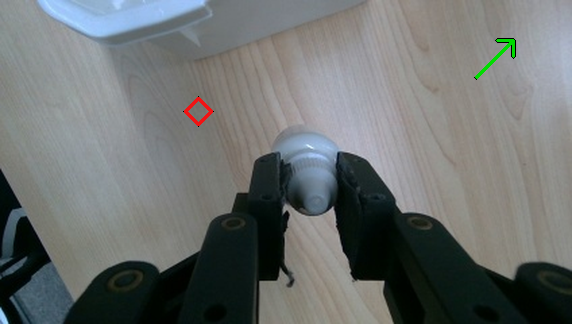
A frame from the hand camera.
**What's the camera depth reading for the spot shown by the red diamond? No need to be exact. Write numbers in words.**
Twenty-three centimetres

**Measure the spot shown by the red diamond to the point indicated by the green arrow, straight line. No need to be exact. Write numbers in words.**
Twenty-six centimetres

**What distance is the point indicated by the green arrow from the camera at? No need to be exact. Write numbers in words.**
Twenty-three centimetres

